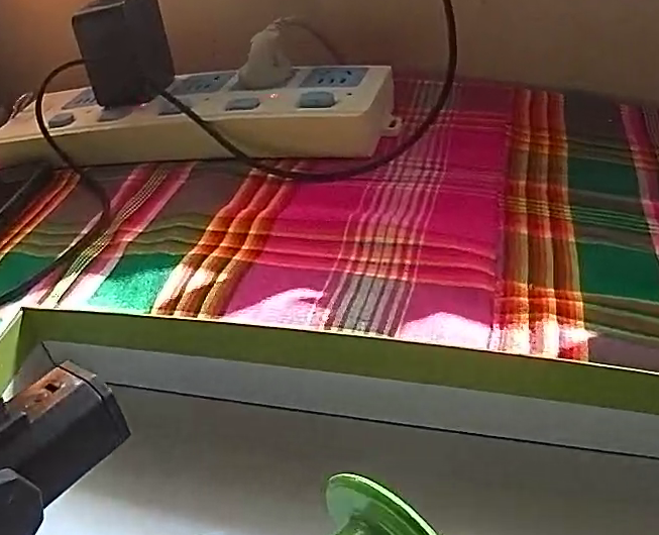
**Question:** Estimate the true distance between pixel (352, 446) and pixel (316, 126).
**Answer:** about 0.182 metres

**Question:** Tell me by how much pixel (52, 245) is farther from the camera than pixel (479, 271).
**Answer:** about 0.056 metres

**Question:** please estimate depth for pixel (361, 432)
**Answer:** about 0.174 metres

